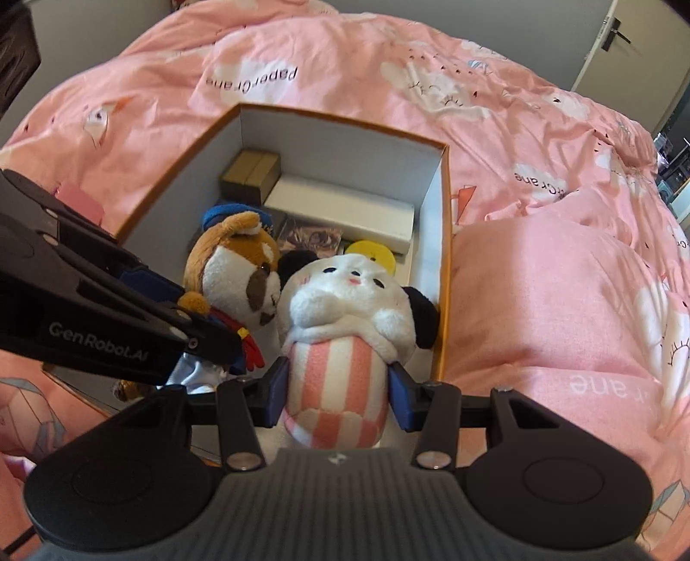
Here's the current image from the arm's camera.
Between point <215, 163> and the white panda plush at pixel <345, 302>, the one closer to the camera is the white panda plush at pixel <345, 302>.
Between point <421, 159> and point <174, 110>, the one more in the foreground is point <421, 159>.
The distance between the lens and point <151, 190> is 20 centimetres.
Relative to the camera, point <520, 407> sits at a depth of 8 centimetres.
